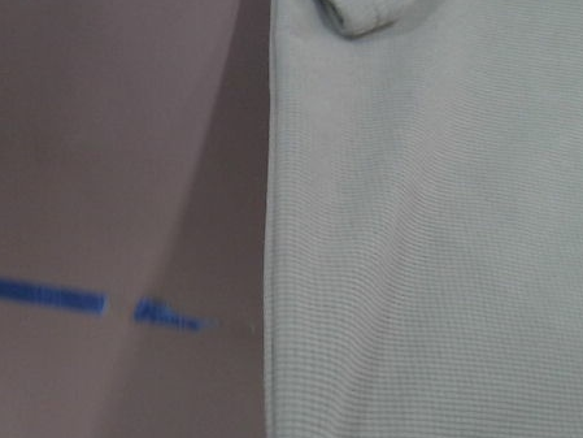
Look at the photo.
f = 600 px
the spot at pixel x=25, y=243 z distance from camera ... 28.0 cm
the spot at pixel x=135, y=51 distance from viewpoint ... 29.1 cm
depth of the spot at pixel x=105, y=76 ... 28.8 cm
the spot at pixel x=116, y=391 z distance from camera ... 28.9 cm
